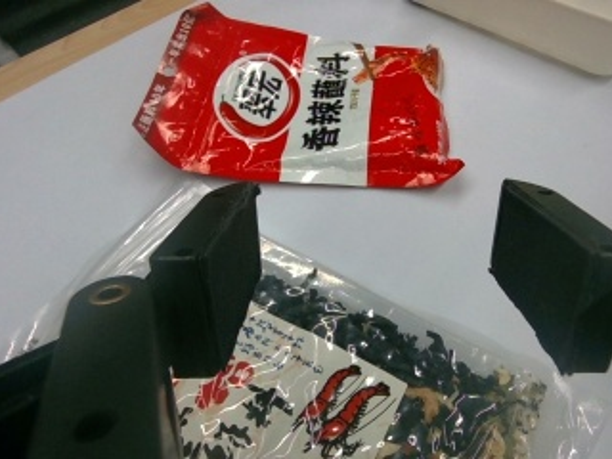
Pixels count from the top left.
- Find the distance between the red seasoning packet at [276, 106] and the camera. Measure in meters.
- 0.312 meters.
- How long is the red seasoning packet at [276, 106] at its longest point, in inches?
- 8.3 inches.
